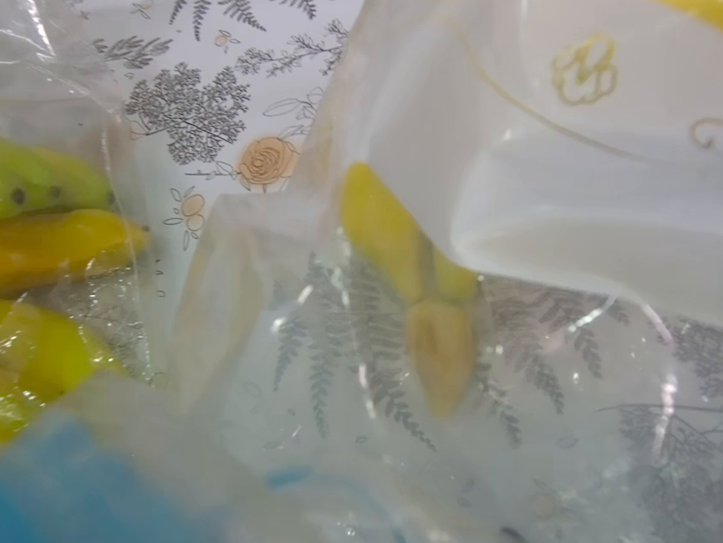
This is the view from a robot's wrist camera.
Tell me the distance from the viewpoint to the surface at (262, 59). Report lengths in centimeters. approximately 25.3cm
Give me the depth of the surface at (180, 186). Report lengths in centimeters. approximately 23.1cm
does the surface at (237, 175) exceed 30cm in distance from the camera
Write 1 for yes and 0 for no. 0
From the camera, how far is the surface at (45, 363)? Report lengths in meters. approximately 0.160m
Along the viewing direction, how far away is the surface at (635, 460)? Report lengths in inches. approximately 5.5in
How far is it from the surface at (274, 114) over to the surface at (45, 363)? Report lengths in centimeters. approximately 15.2cm
